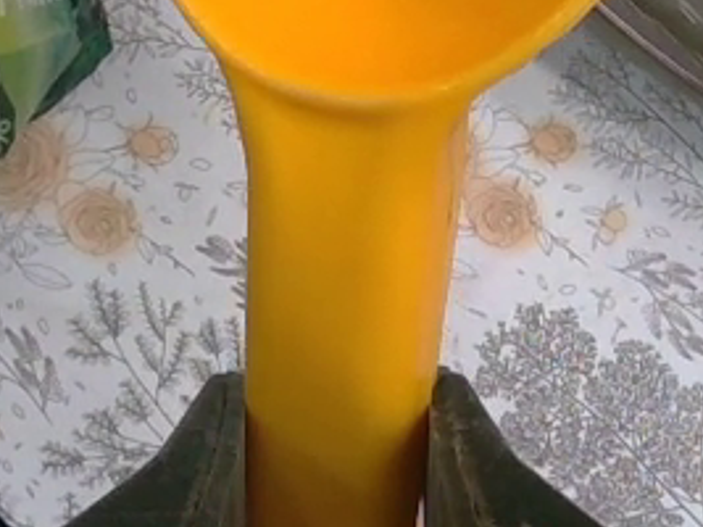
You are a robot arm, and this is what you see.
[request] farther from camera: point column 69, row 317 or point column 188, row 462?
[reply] point column 69, row 317
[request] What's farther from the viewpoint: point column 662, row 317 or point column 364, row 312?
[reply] point column 662, row 317
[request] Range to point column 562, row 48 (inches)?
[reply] 17.8 inches
